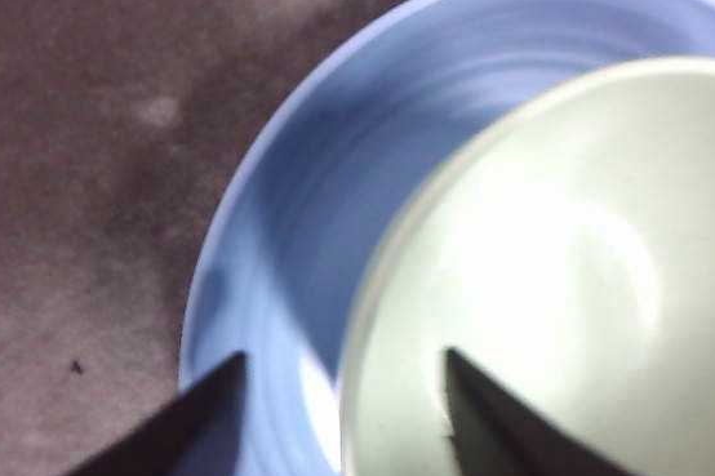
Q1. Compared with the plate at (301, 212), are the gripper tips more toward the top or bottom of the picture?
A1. bottom

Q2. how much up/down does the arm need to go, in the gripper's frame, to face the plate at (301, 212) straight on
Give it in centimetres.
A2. up: 2.2

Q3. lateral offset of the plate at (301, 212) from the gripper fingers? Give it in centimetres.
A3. left: 1.3

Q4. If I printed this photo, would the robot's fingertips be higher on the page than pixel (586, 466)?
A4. yes

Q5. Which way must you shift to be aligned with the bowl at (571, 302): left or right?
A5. right

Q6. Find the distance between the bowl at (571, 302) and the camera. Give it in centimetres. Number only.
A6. 17.1

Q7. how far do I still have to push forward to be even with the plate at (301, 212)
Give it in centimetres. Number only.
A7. 3.7

